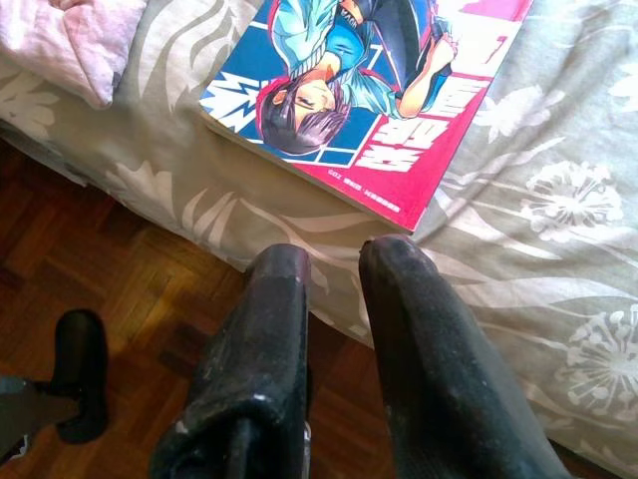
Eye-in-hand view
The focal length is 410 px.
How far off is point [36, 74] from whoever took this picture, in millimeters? Roughly 229 mm.
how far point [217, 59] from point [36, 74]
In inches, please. Looks like 4.2 in.
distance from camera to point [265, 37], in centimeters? It's roughly 21.3 cm from the lens.
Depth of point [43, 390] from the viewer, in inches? Estimated at 20.4 in.
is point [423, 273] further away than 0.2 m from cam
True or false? False
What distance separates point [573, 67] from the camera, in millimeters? The camera is 229 mm from point [573, 67].
